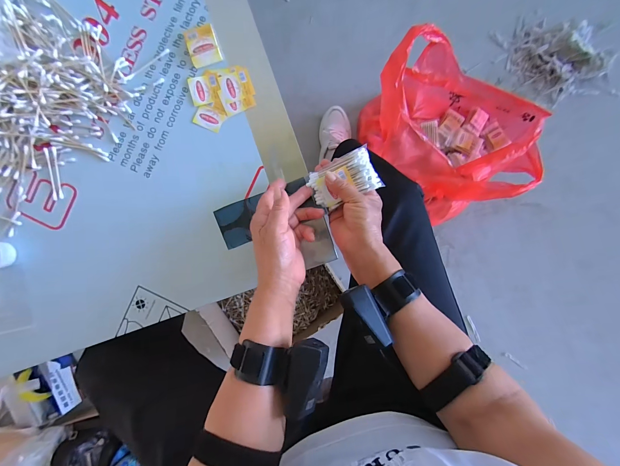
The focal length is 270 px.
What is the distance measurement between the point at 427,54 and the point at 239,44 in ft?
1.49

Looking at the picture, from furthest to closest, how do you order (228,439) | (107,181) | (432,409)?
(107,181) → (432,409) → (228,439)

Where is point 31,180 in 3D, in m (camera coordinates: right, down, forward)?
(-0.401, -0.075, 0.385)

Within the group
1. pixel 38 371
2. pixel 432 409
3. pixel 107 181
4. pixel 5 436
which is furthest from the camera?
pixel 5 436

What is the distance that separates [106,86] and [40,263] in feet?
0.89

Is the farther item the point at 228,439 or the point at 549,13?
the point at 549,13

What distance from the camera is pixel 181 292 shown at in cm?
38.2

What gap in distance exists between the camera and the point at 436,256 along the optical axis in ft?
1.25

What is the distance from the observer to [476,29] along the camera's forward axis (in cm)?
82.1

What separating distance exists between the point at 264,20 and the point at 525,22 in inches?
31.06

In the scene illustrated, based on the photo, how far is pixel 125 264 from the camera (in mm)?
385

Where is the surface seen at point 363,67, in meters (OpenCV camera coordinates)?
(0.168, -0.514, 0.832)

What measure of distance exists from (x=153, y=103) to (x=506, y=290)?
1.04 m

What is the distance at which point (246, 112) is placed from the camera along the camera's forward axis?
0.38 meters

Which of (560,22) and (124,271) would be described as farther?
(560,22)

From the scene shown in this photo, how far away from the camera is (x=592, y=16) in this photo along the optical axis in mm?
778

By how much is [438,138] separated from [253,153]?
57.2cm

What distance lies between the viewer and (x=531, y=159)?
63.7cm

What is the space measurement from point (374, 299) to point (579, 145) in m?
1.27

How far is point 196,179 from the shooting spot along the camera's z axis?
0.38 meters

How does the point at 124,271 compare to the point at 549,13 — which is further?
the point at 549,13

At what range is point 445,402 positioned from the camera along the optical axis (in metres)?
0.28

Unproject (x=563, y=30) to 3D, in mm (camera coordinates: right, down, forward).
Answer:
(732, -583, 771)
